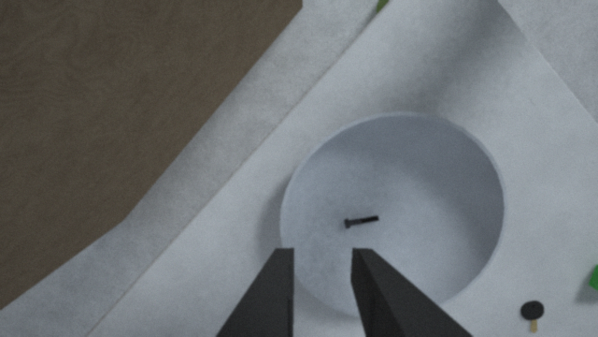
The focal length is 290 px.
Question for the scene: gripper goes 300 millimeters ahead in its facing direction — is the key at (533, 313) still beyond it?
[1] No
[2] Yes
[1] No

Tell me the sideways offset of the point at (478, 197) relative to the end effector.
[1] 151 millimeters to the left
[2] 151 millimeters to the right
[2] 151 millimeters to the right

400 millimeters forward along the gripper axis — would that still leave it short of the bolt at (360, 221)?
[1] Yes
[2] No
[2] No

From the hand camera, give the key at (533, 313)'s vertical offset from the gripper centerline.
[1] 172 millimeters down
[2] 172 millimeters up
[1] 172 millimeters down

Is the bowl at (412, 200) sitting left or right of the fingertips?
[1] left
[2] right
[2] right

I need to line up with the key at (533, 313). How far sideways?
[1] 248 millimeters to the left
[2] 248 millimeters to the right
[2] 248 millimeters to the right

